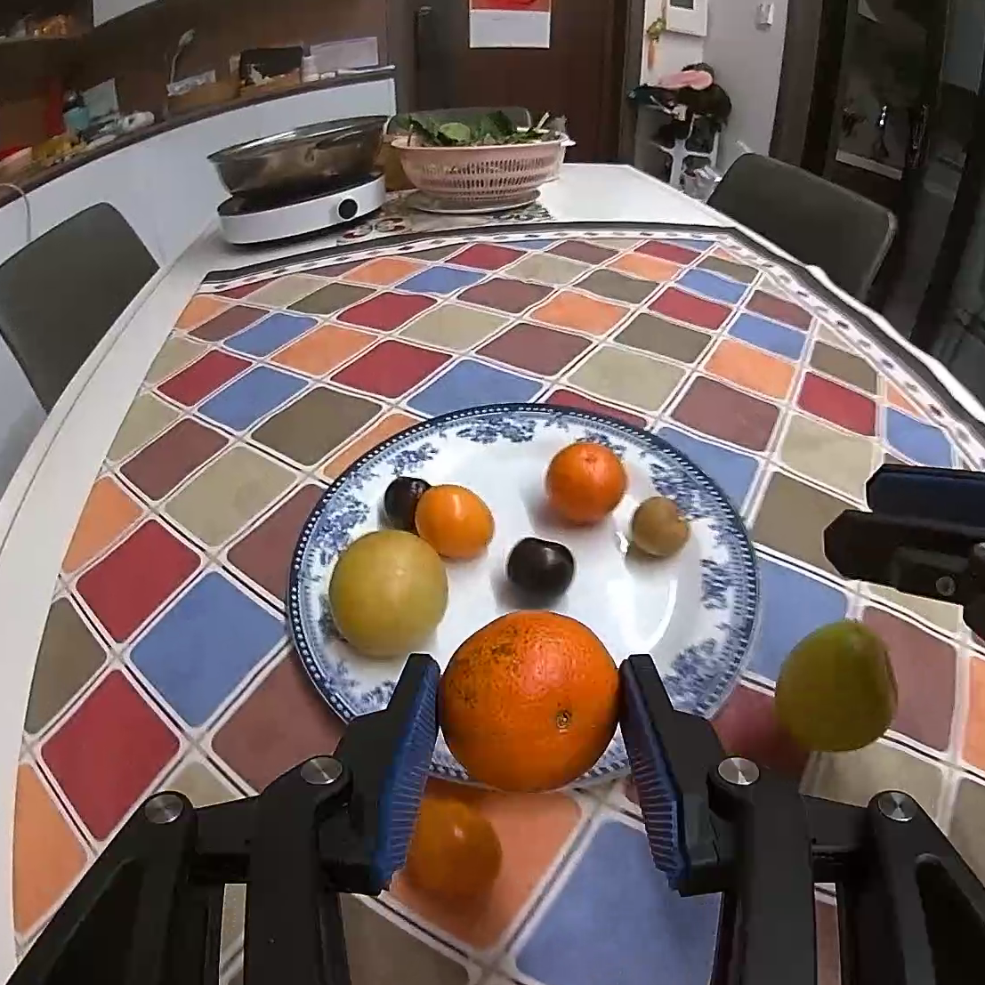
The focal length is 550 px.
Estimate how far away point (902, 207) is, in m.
1.11
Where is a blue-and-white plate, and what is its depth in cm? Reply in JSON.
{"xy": [730, 550], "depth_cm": 25.2}
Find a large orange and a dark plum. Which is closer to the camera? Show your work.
Large orange: pixel (528, 700), depth ~ 10.1 cm
Dark plum: pixel (540, 565), depth ~ 23.0 cm
Compare the depths: 10.1 < 23.0
Answer: large orange
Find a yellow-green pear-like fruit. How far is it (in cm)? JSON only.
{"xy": [389, 592], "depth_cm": 19.9}
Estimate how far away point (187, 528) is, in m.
0.27
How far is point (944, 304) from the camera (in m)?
1.07
